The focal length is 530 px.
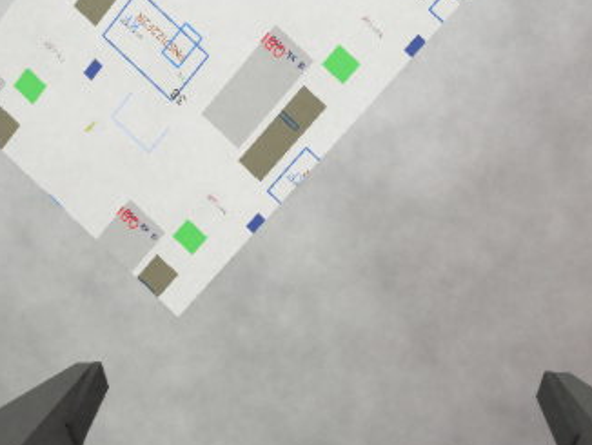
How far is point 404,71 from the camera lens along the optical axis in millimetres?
315

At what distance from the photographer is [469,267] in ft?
1.03

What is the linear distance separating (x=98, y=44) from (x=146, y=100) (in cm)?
4.6

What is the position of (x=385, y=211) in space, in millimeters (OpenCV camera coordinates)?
(55, -6, 319)

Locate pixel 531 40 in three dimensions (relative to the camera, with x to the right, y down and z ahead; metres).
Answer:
(0.134, -0.103, 0.304)

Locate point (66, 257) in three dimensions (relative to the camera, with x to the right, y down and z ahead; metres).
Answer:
(-0.151, 0.023, 0.352)

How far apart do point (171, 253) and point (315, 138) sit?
0.383 feet

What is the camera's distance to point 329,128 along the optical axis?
1.059 feet

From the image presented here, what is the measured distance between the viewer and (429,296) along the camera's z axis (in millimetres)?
317

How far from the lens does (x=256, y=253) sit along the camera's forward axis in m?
0.33

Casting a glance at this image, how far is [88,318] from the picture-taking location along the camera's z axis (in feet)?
1.15

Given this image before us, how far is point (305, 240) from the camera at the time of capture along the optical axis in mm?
327

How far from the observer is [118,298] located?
1.139 feet

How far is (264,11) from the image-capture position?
1.071ft
